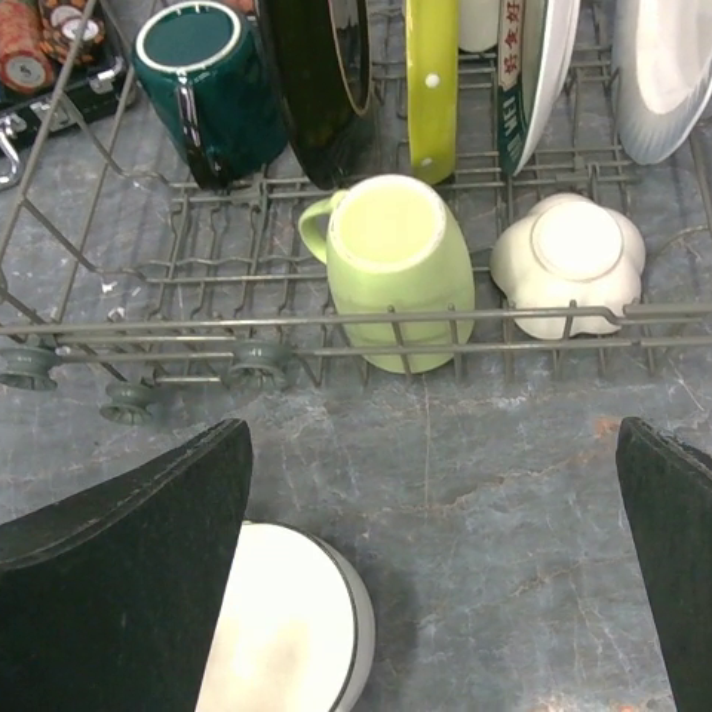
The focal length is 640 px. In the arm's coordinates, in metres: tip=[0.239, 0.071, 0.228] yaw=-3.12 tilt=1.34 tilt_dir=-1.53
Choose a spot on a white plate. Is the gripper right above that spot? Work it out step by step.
White plate: at (292, 638)
Where the gripper would land: (475, 568)
Gap right in the picture ≈ -0.082 m
Gap up in the picture ≈ -0.037 m
Picture right, in the arm's axes = (cos(yaw), sin(yaw)) = (cos(-3.12), sin(-3.12)) = (-1.000, -0.022)
Picture up, in the arm's axes = (-sin(yaw), cos(yaw)) = (0.022, -1.000)
Move = gap right * picture right + gap up * picture up = -0.082 * (-1.000, -0.022) + (-0.037) * (0.022, -1.000) = (0.081, 0.039) m
New position = tip + move = (0.239, 0.071) + (0.081, 0.039) = (0.320, 0.110) m
Distance to move = sqrt(0.081^2 + 0.039^2) = 0.090 m
Lined up (within 0.02 m)? 0.090 >= 0.02, so no
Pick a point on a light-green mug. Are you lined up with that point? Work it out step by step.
Light-green mug: at (389, 245)
Where the gripper would land: (475, 568)
Gap right in the picture ≈ -0.032 m
Gap up in the picture ≈ 0.134 m
Picture right, in the arm's axes = (cos(yaw), sin(yaw)) = (cos(-3.12), sin(-3.12)) = (-1.000, -0.022)
Picture up, in the arm's axes = (-sin(yaw), cos(yaw)) = (0.022, -1.000)
Move = gap right * picture right + gap up * picture up = -0.032 * (-1.000, -0.022) + 0.134 * (0.022, -1.000) = (0.035, -0.133) m
New position = tip + move = (0.239, 0.071) + (0.035, -0.133) = (0.274, -0.062) m
Distance to move = sqrt(0.035^2 + (-0.133)^2) = 0.138 m
Lined up (within 0.02 m)? 0.138 >= 0.02, so no
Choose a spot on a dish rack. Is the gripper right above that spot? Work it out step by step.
Dish rack: at (157, 281)
Where the gripper would land: (475, 568)
Gap right in the picture ≈ -0.213 m
Gap up in the picture ≈ 0.192 m
Picture right, in the arm's axes = (cos(yaw), sin(yaw)) = (cos(-3.12), sin(-3.12)) = (-1.000, -0.022)
Picture up, in the arm's axes = (-sin(yaw), cos(yaw)) = (0.022, -1.000)
Move = gap right * picture right + gap up * picture up = -0.213 * (-1.000, -0.022) + 0.192 * (0.022, -1.000) = (0.217, -0.187) m
New position = tip + move = (0.239, 0.071) + (0.217, -0.187) = (0.456, -0.116) m
Distance to move = sqrt(0.217^2 + (-0.187)^2) = 0.286 m
Lined up (within 0.02 m)? 0.286 >= 0.02, so no
